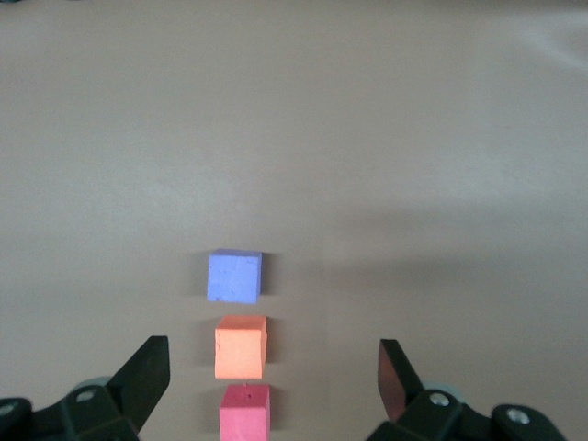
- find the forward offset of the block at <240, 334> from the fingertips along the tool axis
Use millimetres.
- 275 mm
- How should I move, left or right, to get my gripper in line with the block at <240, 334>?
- left
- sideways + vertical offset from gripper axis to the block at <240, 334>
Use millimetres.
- 61 mm left, 101 mm down
